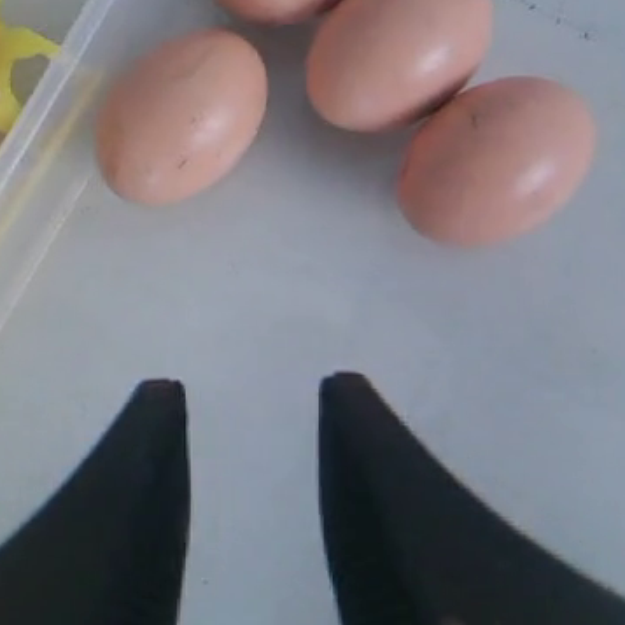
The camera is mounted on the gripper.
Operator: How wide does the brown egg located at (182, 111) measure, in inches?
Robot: 2.2
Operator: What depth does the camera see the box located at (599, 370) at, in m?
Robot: 0.264
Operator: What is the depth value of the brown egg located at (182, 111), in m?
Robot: 0.238
